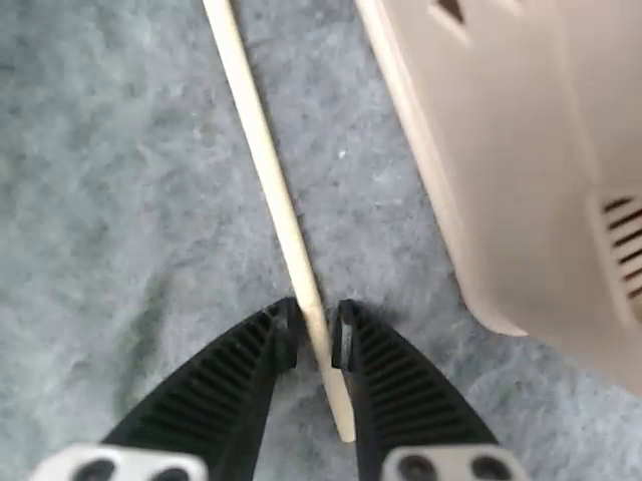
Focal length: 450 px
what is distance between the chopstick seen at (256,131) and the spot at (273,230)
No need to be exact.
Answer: 3 cm.
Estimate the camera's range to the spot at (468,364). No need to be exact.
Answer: 14 cm.
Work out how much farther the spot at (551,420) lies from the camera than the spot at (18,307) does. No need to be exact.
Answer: 3 cm.
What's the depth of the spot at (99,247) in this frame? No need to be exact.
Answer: 12 cm.
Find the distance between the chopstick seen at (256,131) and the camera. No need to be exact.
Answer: 12 cm.
